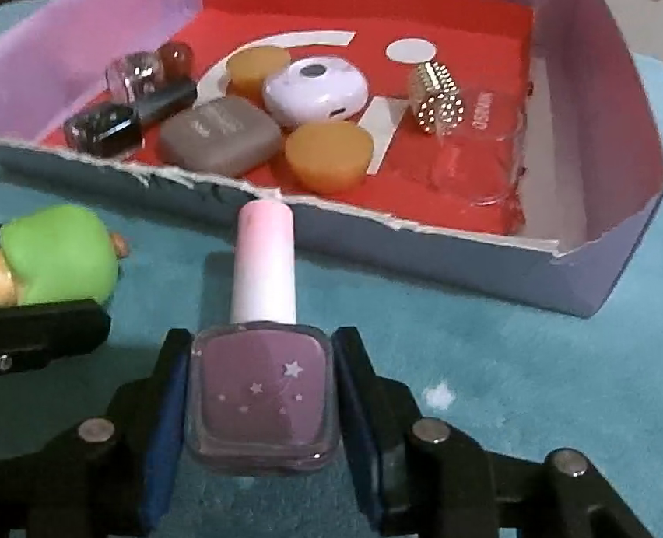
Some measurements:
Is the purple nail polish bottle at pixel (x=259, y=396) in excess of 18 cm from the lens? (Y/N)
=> N
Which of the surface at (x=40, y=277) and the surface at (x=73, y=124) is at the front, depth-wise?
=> Looks like the surface at (x=40, y=277).
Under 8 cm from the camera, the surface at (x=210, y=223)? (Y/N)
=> N
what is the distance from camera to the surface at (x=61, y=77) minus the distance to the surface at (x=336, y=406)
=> The surface at (x=61, y=77) is 14.2 cm farther back.
